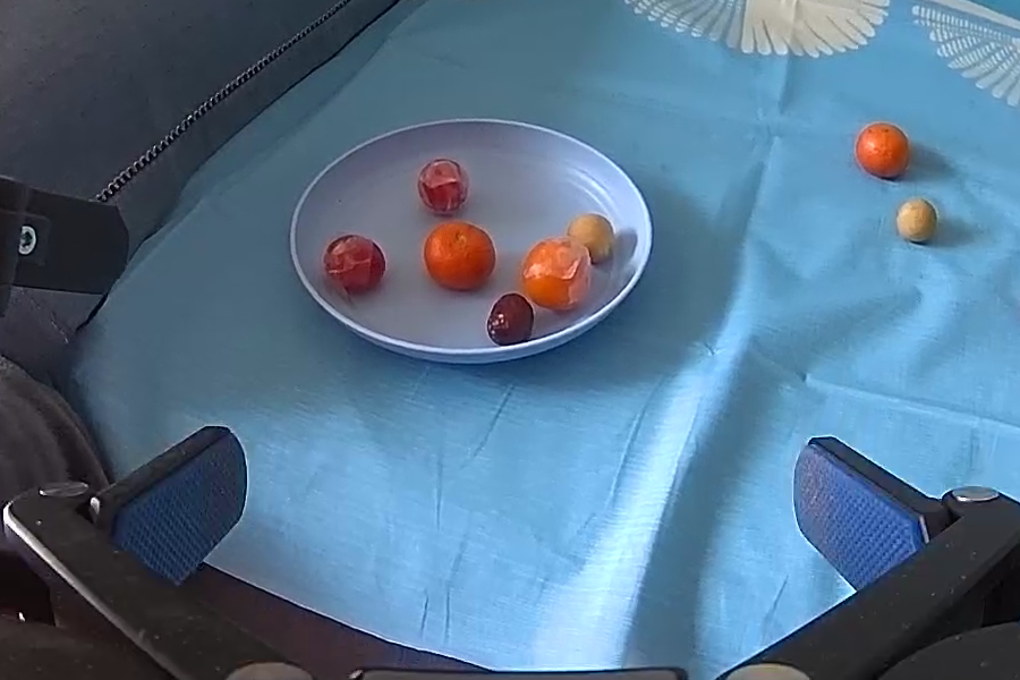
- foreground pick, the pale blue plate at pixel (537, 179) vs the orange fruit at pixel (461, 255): The orange fruit.
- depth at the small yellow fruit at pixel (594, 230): 46.8 cm.
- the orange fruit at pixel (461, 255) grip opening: 3.9 cm.
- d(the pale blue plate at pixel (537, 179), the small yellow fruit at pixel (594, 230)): 6.8 cm.
